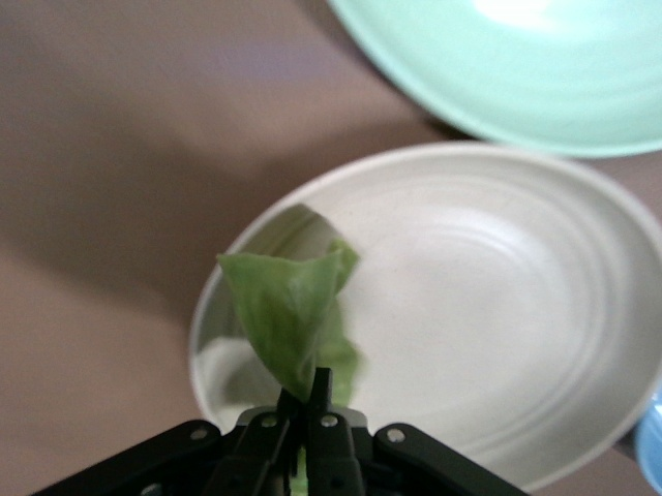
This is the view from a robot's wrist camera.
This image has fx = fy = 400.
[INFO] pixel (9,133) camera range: 143 millimetres
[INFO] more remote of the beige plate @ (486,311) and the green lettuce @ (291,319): The beige plate
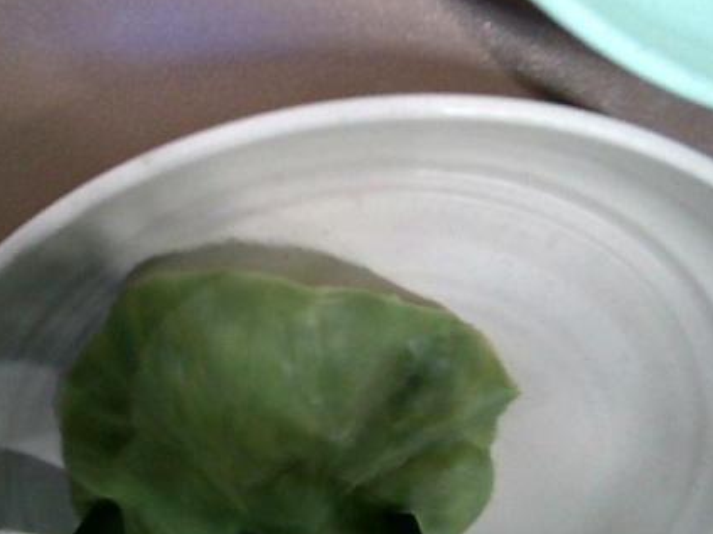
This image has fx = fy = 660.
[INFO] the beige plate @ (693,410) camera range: 144 millimetres
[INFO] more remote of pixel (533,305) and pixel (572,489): Pixel (572,489)
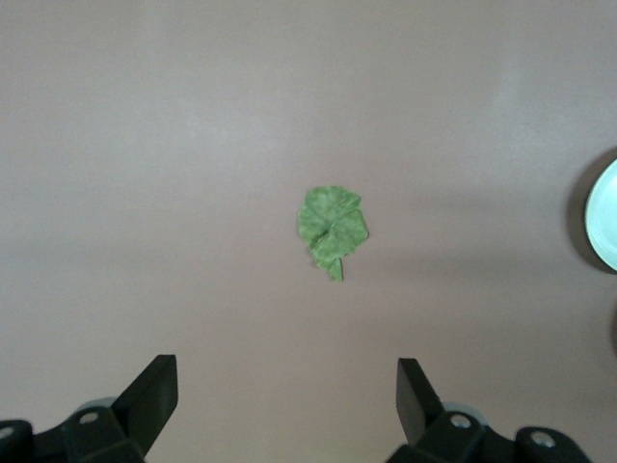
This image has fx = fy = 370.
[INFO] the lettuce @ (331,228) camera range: 575 millimetres
